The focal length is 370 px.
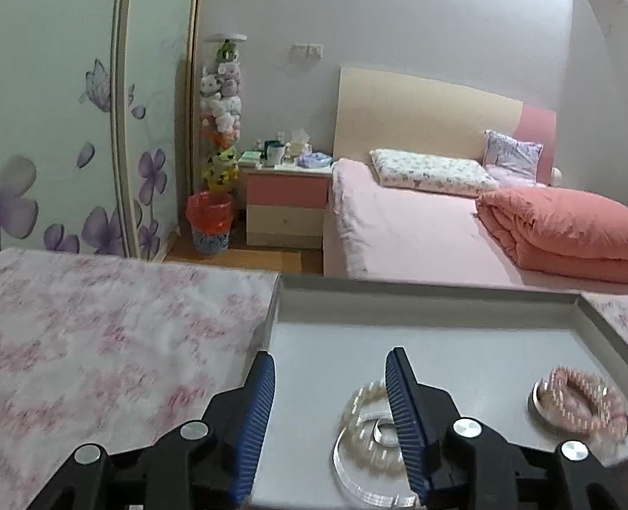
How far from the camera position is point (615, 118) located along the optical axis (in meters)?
1.986

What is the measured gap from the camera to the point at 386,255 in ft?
3.771

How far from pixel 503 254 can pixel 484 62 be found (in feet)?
4.768

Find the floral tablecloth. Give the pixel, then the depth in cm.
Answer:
(34, 357), 23.2 cm

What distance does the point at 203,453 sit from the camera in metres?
0.071

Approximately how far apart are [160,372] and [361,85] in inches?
81.25

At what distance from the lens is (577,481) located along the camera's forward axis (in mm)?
49

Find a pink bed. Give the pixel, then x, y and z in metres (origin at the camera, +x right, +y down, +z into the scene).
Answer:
(427,232), at (0.422, -0.084, 1.324)

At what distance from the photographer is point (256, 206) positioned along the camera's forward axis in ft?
6.536

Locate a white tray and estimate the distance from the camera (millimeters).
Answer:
[427,319], 324 millimeters

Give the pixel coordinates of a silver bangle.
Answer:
(373,497)

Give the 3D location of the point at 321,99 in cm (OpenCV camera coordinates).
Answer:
(3.6, -93.1, 205.8)

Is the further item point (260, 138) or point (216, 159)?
point (260, 138)

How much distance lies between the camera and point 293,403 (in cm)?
23.3

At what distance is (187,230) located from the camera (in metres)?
2.170

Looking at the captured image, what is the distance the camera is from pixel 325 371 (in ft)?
0.861

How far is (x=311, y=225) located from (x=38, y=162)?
1.431 metres

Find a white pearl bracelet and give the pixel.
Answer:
[362, 408]

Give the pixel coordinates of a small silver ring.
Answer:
(386, 435)

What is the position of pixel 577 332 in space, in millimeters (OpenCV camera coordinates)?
(282, 82, 314)

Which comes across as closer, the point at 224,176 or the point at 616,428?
the point at 616,428

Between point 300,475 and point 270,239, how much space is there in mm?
1912

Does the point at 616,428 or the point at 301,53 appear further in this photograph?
the point at 301,53
